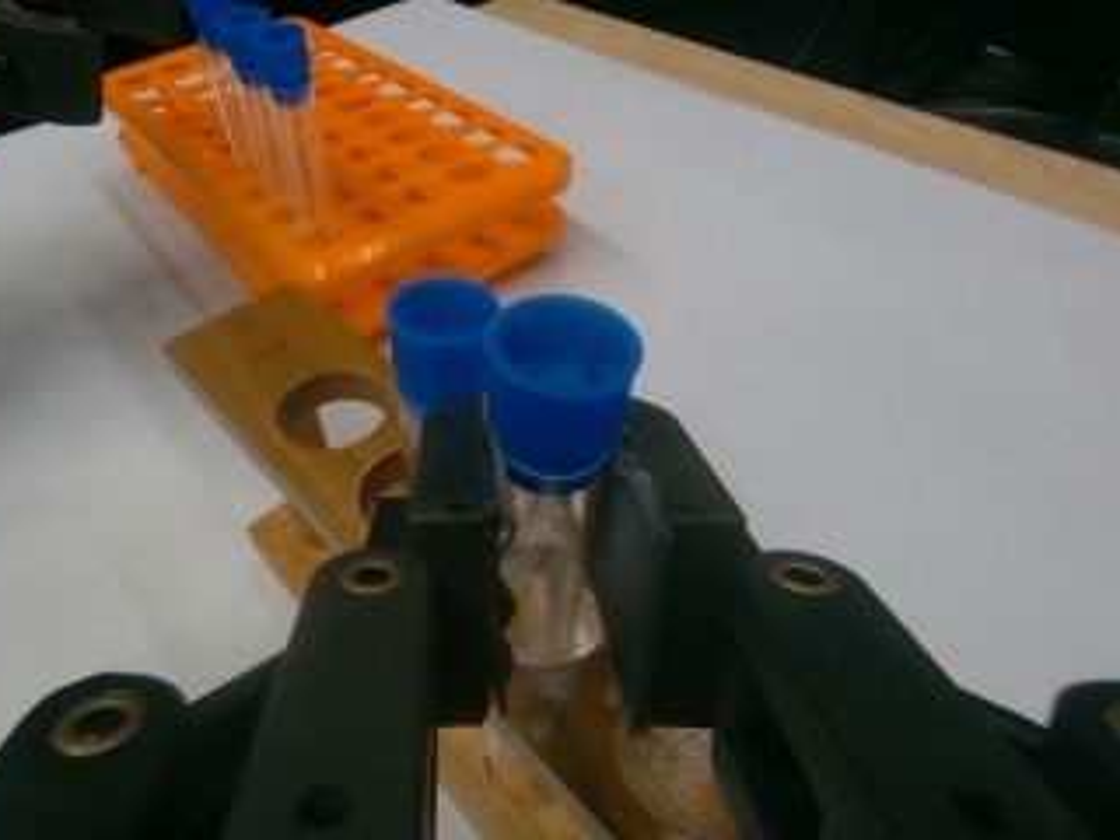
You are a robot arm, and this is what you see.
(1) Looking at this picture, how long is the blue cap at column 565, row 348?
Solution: 0.021 metres
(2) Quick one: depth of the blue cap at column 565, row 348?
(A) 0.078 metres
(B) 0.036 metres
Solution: (A)
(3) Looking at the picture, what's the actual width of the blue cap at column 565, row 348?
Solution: 0.014 metres
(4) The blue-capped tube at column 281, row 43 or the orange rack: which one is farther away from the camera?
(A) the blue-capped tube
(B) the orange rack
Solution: (B)
